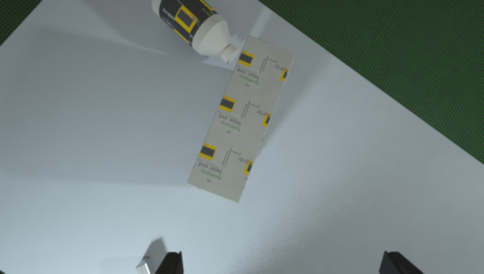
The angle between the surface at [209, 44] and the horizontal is 53°.
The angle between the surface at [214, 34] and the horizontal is 36°.
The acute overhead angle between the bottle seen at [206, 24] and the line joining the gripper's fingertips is 43°.
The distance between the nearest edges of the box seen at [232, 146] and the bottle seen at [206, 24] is 1.9 centimeters.
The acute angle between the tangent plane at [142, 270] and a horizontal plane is 0°.
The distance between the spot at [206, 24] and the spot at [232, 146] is 20.0 centimeters.
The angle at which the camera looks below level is 83°.
